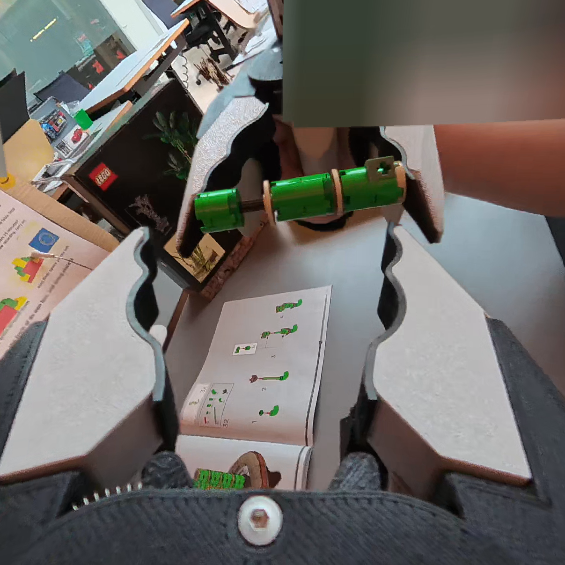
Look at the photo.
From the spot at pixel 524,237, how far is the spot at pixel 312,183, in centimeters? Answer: roughly 35.4 cm
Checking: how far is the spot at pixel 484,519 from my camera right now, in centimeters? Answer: roughly 5.7 cm
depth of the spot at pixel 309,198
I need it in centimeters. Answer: roughly 13.9 cm
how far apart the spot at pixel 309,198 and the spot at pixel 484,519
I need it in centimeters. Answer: roughly 10.6 cm
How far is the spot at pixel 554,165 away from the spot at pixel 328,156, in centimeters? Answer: roughly 19.1 cm
